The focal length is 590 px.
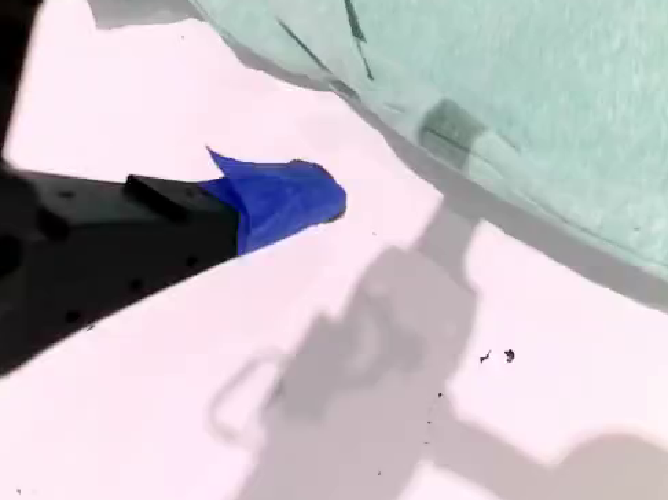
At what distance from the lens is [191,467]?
0.212m

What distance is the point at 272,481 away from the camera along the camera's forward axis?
0.631 feet

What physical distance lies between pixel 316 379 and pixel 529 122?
10.4 cm

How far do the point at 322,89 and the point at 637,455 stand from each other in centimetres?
14.3

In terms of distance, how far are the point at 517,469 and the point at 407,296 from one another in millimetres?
55

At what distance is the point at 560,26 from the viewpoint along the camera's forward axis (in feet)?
0.475

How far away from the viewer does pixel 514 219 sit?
0.498 ft

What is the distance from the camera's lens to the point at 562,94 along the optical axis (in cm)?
14.4

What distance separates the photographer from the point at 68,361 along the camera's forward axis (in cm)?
25.5

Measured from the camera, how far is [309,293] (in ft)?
0.619

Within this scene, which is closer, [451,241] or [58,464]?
[451,241]

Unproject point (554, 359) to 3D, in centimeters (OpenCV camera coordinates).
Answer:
(5.4, 3.0, 14.4)

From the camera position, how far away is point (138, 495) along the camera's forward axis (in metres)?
0.227

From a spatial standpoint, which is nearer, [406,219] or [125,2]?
[406,219]

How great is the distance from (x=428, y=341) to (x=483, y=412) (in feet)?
0.079

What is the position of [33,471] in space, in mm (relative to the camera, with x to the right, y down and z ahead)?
(-118, 96, 264)

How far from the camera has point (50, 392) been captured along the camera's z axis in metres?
0.261

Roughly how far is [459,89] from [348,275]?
6.9 cm

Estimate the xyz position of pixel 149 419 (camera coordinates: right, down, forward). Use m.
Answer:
(-0.064, 0.065, 0.226)

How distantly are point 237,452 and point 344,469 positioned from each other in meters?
0.041

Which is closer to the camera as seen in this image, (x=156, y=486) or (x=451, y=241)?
(x=451, y=241)
